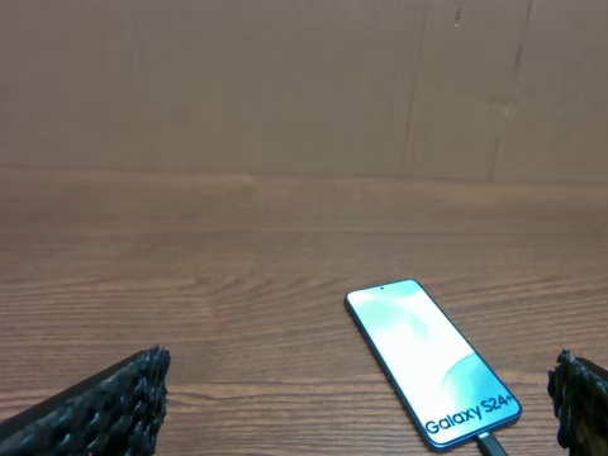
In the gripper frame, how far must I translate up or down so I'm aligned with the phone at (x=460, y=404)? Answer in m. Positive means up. -0.157
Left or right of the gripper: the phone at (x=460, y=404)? right
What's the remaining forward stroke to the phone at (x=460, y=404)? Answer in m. 0.127
